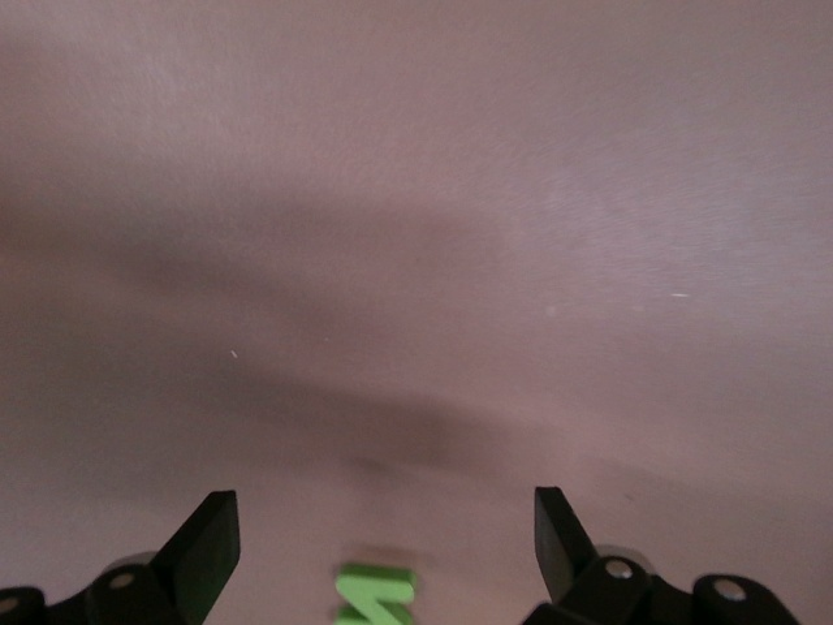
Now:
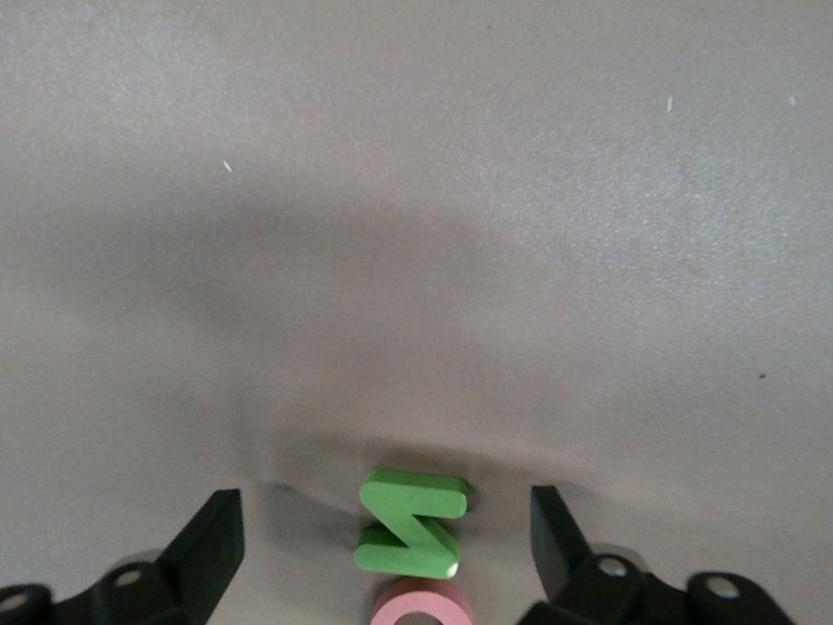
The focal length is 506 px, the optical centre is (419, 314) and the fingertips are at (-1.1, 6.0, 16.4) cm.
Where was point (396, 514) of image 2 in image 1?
[363, 597]
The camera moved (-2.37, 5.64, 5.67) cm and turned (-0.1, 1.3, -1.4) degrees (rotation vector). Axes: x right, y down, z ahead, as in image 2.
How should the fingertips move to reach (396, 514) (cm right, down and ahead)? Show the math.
Same point in image 1: (363, 597)
Lens distortion: small
With the camera's turn undone = (363, 597) rotated by (0.1, -1.3, 1.4) degrees = (344, 595)
Shift in y = 595 − 514 = 81 px
Pixels from centre = 595 − 314 = 281 px
Depth = (focal length × move down − pixels from centre × move ahead) / shift = (506 × 5.64 − 281 × 5.67) / 81 = (2853.84 − 1593.27) / 81 = 1260.57 / 81 = 15.6 cm
Right of the camera = (x − centre x) × depth / focal length = (396 − 419) × 15.6 / 506 = -0.7 cm
Down from the camera = (y − centre y) × depth / focal length = (514 − 314) × 15.6 / 506 = 6.2 cm
Offset = (right, down, depth) − fingertips = (-0.7, 6.2, 15.6) − (-1.1, 6.0, 16.4) = (0.4, 0.2, -0.8) cm
Between the fingers? yes
